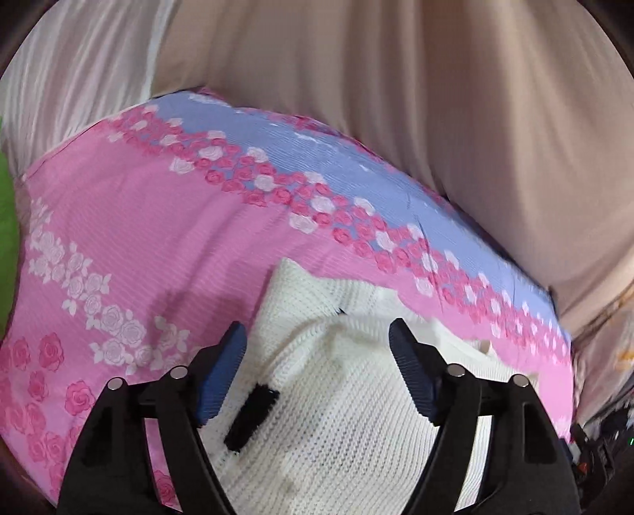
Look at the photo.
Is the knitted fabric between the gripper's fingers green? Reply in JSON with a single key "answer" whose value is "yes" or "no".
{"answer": "no"}
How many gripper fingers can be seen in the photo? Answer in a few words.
Two fingers
The dark strip at [252, 414] and point [401, 185]: how much farther off is the second one?
Around 38.0 cm
Roughly how far is point [401, 185] from the dark strip at [252, 414] in the actual scene?
Around 53.4 cm
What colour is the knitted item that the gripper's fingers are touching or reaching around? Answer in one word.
White
Could you figure out which of point [177, 134] and point [435, 403] is farther away?
Point [177, 134]
Report the depth value at point [304, 155].
Around 41.9 cm
